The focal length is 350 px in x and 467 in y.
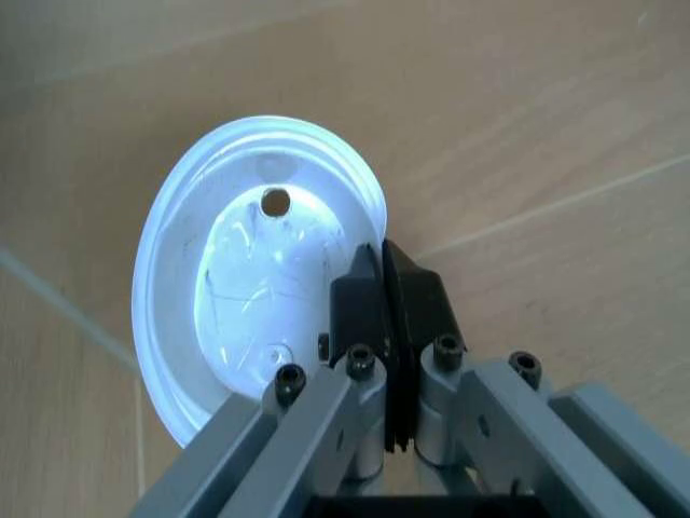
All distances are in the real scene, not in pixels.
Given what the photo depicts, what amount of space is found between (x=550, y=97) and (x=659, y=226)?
0.260 ft

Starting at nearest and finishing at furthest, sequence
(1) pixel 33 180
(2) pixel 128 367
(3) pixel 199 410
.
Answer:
1. (3) pixel 199 410
2. (2) pixel 128 367
3. (1) pixel 33 180

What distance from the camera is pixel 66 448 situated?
15.0 cm

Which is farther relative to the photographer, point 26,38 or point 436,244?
point 26,38

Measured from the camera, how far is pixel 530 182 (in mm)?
192

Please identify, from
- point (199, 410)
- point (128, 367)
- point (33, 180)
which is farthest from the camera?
point (33, 180)

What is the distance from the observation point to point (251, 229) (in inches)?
6.05

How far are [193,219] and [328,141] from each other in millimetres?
62

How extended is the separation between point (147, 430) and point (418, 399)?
123mm

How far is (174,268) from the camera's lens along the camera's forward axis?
0.14 meters

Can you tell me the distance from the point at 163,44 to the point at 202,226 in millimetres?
127

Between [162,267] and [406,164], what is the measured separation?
0.13 meters

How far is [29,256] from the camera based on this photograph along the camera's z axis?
6.86 inches

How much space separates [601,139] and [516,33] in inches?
2.90

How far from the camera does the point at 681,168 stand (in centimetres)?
19.7

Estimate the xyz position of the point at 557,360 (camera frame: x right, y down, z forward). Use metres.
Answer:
(0.102, 0.036, 0.163)

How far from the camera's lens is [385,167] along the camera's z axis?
0.632 feet

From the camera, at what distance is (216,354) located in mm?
146

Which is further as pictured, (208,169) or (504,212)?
(504,212)

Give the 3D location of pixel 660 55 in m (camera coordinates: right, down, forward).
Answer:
(0.208, -0.100, 0.224)

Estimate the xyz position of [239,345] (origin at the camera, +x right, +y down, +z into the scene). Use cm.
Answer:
(-4.3, 2.7, 14.7)

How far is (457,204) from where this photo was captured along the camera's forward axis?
0.19 m
